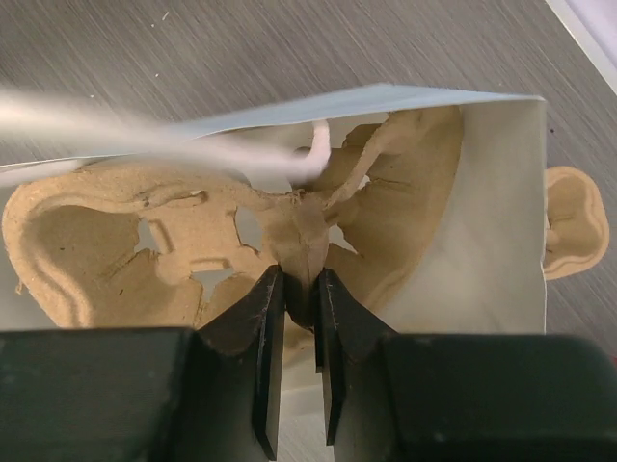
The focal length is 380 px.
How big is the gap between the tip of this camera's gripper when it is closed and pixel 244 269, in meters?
0.03

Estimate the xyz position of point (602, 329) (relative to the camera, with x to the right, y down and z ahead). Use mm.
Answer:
(336, 114, 430)

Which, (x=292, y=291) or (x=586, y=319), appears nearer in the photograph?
(x=292, y=291)

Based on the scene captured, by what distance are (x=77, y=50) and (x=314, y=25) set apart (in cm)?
26.1

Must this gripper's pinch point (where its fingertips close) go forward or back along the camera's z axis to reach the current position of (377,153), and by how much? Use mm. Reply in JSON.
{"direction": "back", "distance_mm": 19}

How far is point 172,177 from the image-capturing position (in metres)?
0.12

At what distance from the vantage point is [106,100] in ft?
1.33

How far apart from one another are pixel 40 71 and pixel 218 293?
1.283 ft

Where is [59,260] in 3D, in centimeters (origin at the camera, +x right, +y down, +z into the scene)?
(-9.4, 1.1, 14.0)

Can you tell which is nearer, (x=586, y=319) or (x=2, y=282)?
(x=2, y=282)

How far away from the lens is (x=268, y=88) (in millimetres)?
416

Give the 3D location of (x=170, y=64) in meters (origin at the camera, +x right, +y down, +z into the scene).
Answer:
(-0.153, -0.183, 0.411)

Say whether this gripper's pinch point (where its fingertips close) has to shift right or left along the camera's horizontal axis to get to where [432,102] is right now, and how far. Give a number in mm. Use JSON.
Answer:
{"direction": "right", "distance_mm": 46}

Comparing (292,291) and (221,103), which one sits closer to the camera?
(292,291)

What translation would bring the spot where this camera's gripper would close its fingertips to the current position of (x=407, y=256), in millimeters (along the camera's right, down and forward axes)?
(48, -6, 25)

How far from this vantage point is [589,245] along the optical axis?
0.37m

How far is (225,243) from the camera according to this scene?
0.530ft

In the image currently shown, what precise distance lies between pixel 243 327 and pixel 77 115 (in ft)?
1.39

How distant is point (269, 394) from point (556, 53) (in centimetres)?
52.3

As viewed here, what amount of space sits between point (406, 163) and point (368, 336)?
8.9 centimetres

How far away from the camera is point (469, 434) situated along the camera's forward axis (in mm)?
29

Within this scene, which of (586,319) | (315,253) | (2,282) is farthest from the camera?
(586,319)

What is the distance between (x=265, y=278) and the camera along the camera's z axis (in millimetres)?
126

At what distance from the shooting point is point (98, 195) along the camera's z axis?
4.74 inches

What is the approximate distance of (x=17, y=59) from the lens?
0.40m

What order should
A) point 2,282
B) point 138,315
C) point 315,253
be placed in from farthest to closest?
point 2,282 → point 138,315 → point 315,253
